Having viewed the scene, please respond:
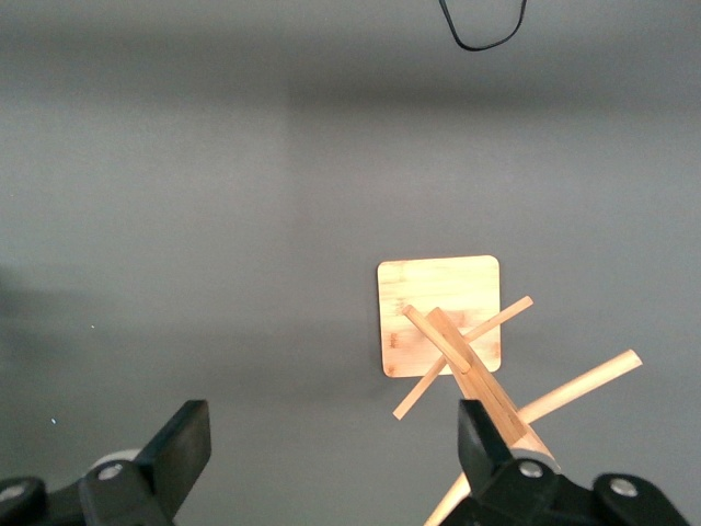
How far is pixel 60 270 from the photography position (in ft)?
1.922

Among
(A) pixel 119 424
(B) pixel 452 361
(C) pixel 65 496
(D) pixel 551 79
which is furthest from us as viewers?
(A) pixel 119 424

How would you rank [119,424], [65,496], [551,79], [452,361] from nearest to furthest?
1. [65,496]
2. [452,361]
3. [551,79]
4. [119,424]

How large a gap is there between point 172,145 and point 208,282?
189mm

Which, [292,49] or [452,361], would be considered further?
[292,49]

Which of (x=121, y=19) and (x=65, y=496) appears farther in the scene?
(x=121, y=19)

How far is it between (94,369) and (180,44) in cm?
46.4

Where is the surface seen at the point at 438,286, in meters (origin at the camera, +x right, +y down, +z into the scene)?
(0.113, 0.029, 0.563)

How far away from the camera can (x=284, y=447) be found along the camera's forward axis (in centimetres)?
60.6

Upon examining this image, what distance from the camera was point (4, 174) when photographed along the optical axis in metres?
0.573

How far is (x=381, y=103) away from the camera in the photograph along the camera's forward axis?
0.550m

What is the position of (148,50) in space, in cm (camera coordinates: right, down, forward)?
(-26.9, -28.0, 55.1)

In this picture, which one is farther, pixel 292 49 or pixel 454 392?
pixel 454 392

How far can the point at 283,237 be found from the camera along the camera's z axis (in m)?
0.573

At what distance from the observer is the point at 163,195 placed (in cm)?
57.1

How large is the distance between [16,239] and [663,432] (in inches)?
37.07

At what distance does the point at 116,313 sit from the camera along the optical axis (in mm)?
591

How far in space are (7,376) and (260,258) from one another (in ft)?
1.344

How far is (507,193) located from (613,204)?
0.142 metres

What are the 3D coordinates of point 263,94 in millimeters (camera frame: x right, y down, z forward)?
(-118, -222, 553)

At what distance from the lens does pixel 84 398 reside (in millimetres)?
605

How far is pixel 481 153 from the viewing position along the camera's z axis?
554mm

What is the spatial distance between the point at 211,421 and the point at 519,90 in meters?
0.616
